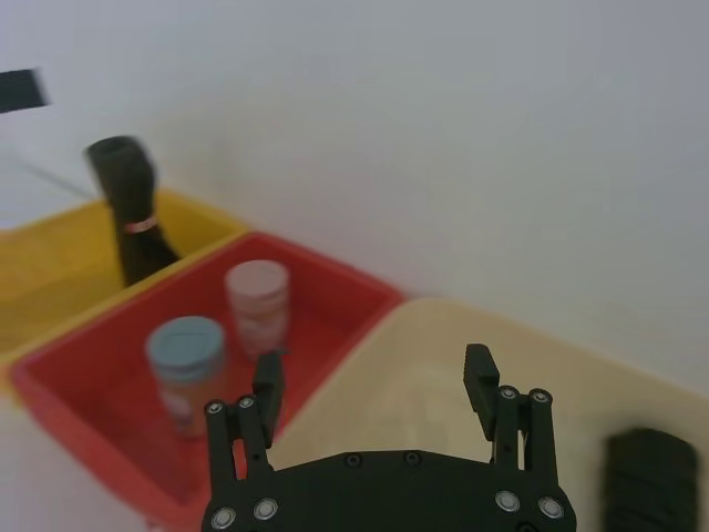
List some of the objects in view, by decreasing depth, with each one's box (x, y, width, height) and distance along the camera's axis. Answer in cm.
- yellow plastic bin: [0, 190, 248, 202]; 46.1 cm
- beige plastic bin: [269, 299, 440, 233]; 38.1 cm
- black object: [85, 136, 93, 150]; 36.5 cm
- jar with pink lid: [225, 260, 64, 101]; 35.2 cm
- red plastic bin: [11, 233, 391, 298]; 33.6 cm
- jar with blue lid: [146, 316, 82, 121]; 28.7 cm
- black object: [603, 428, 96, 104]; 28.3 cm
- black object: [202, 345, 374, 187]; 8.7 cm

